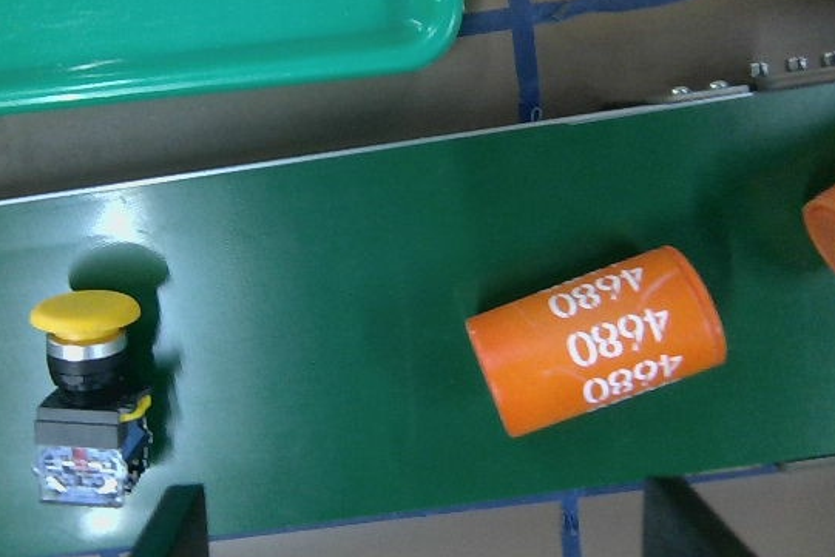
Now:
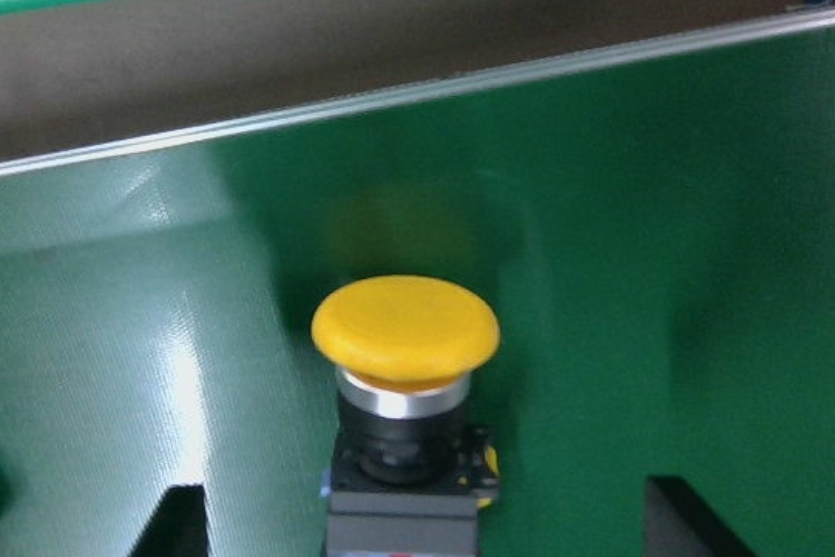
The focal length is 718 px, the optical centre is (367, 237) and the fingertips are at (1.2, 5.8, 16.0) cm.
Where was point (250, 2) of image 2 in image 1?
[176, 111]
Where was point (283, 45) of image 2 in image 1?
[196, 138]
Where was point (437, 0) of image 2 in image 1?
[294, 115]
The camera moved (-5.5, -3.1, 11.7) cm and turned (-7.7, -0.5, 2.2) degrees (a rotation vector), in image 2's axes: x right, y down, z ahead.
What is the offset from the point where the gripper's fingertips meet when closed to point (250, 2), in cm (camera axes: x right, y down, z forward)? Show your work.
Same point in image 1: (176, 111)
Lens distortion: small
With the camera's turn undone = (176, 111) rotated by (7.7, 0.5, -2.2) degrees = (170, 17)
Shift in x = 170 - 250 = -80 px
Pixels from centre = 170 - 367 = -197 px
Depth = (focal length × move right - pixels from centre × move ahead) / shift = (718 × (-5.5) - (-197) × 11.7) / (-80) = (-3949 - (-2304.9)) / (-80) = -1644.1 / (-80) = 20.6 cm
Right of the camera = (x - centre x) × depth / focal length = (250 - 367) × 20.6 / 718 = -3.4 cm
Down from the camera = (y - centre y) × depth / focal length = (2 - 237) × 20.6 / 718 = -6.7 cm
Offset = (right, down, depth) - fingertips = (-3.4, -6.7, 20.6) - (1.2, 5.8, 16.0) = (-4.6, -12.5, 4.6) cm
Is that point where the fingertips would close? no
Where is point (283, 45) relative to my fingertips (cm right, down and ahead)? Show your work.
Same point in image 1: (196, 138)
Lens distortion: small
With the camera's turn undone = (196, 138) rotated by (7.7, 0.5, -2.2) degrees = (192, 44)
Shift in x = 192 - 283 = -91 px
Pixels from centre = 192 - 367 = -175 px
Depth = (focal length × move right - pixels from centre × move ahead) / shift = (718 × (-5.5) - (-175) × 11.7) / (-91) = (-3949 - (-2047.5)) / (-91) = -1901.5 / (-91) = 20.9 cm
Right of the camera = (x - centre x) × depth / focal length = (283 - 367) × 20.9 / 718 = -2.4 cm
Down from the camera = (y - centre y) × depth / focal length = (45 - 237) × 20.9 / 718 = -5.6 cm
Offset = (right, down, depth) - fingertips = (-2.4, -5.6, 20.9) - (1.2, 5.8, 16.0) = (-3.6, -11.4, 4.9) cm
Is that point where the fingertips would close? no
